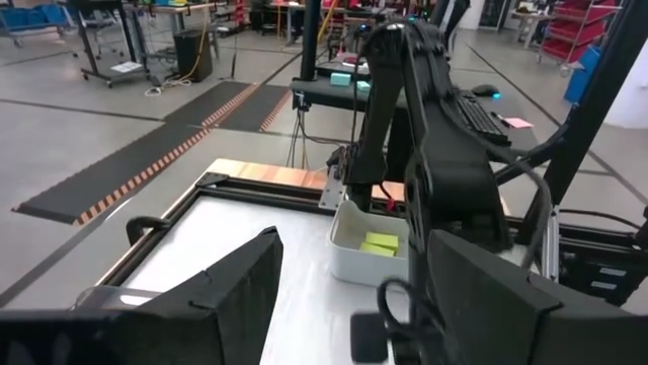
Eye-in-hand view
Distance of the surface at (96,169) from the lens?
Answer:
Around 92.6 in.
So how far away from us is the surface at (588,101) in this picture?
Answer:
Around 20.1 in.
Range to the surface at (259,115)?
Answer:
Around 129.8 in.
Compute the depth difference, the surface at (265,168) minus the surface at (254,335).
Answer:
Around 31.2 in.
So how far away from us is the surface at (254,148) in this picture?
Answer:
Around 107.4 in.
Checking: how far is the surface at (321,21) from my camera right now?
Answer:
Around 42.2 in.
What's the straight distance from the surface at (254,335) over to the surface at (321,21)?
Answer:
Around 45.2 in.
